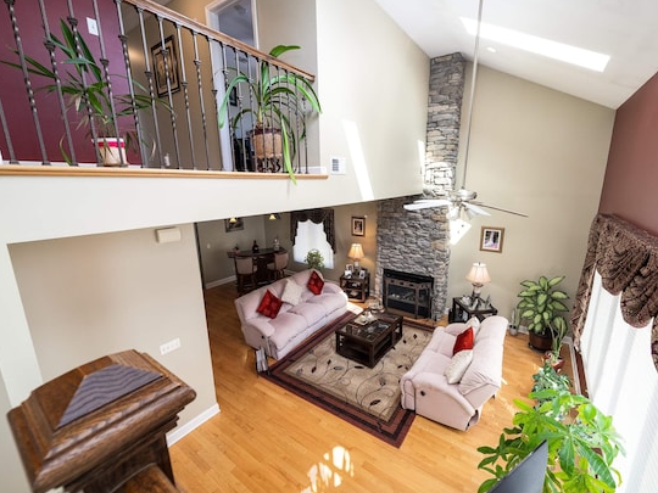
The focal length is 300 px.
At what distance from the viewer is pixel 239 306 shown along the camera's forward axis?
5036 millimetres

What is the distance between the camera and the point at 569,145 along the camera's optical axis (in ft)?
13.9

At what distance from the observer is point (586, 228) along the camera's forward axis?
14.1ft

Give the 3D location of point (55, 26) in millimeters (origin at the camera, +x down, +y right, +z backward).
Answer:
(-1978, -2440, -2834)

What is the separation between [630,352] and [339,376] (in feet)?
10.3

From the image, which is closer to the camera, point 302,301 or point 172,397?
point 172,397

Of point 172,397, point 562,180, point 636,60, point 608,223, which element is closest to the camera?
point 172,397

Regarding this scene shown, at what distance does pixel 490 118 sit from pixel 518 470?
5085 millimetres

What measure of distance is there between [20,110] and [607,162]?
652 cm

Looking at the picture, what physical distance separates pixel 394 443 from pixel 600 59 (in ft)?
13.7

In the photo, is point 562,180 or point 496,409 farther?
point 562,180

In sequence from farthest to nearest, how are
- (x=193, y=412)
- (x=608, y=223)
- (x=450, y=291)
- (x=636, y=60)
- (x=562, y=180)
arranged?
1. (x=450, y=291)
2. (x=562, y=180)
3. (x=193, y=412)
4. (x=608, y=223)
5. (x=636, y=60)

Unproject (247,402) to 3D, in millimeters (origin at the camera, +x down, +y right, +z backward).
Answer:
(1961, -1004, -3867)

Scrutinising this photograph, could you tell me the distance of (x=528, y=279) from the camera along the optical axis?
4864mm

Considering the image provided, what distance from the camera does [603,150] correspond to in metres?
4.01

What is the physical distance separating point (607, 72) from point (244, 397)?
5.38m

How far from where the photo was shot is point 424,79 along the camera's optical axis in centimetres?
488

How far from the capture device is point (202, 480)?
2937 millimetres

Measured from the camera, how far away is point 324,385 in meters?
4.08

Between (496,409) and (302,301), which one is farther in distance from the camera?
(302,301)

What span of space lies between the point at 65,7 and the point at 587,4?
435 cm

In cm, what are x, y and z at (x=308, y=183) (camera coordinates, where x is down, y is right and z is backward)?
(-55, -17, -265)

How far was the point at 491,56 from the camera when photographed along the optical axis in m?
4.02
